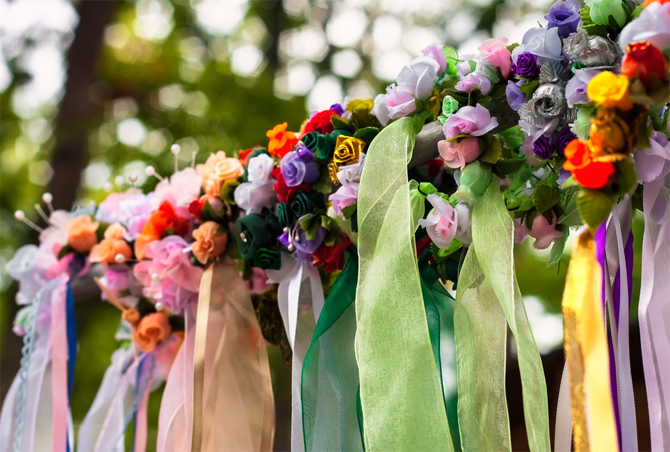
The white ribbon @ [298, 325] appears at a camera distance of five hundred seventy-one millimetres.
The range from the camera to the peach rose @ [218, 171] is six hundred twenty-four millimetres.
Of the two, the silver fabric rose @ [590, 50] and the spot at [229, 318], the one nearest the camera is the silver fabric rose @ [590, 50].
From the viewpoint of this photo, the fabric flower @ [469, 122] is four hundred seventy-one millimetres away.
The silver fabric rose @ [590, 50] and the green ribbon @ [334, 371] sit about two hundred forty-two millimetres from each other.
